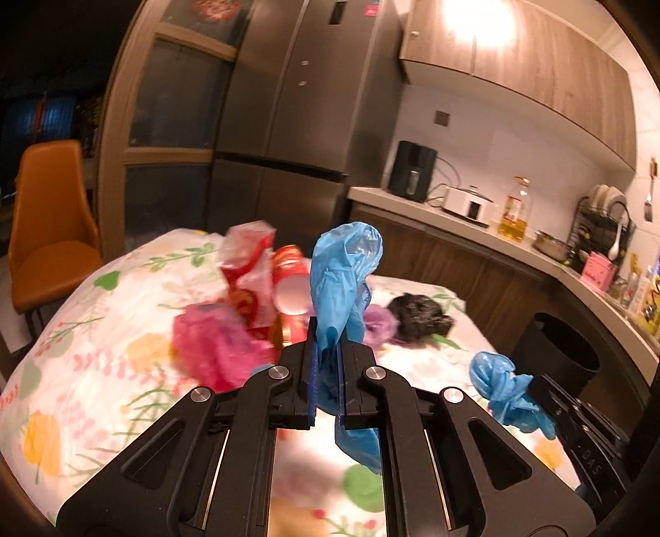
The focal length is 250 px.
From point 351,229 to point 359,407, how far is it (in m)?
0.095

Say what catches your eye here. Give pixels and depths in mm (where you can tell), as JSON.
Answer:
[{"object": "red-and-clear wrapper", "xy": [248, 252]}, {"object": "counter", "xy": [457, 230], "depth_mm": 864}, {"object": "blue glove", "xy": [345, 273], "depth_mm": 117}, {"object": "pink bag", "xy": [210, 347], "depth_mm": 202}]

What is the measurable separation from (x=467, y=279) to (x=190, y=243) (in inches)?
38.06

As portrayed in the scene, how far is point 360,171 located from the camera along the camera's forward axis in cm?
104.2

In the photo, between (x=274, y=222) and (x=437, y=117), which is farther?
(x=437, y=117)

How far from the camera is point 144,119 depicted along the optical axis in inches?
28.20

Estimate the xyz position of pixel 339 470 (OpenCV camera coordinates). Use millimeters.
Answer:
(10, 180, 164)

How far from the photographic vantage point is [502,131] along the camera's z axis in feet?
3.498

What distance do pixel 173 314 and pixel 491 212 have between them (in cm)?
129.9

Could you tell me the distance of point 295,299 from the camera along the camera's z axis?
0.884ft

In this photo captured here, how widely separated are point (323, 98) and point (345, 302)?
0.947 metres

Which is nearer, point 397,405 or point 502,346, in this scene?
point 397,405

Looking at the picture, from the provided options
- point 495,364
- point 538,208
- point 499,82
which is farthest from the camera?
point 538,208

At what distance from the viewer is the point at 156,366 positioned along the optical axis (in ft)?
0.658

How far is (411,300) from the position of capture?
37.4 centimetres

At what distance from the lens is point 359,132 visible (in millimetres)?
866

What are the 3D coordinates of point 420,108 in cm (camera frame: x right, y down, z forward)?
(56.1, -93.2, 123.8)

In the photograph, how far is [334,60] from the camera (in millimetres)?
737
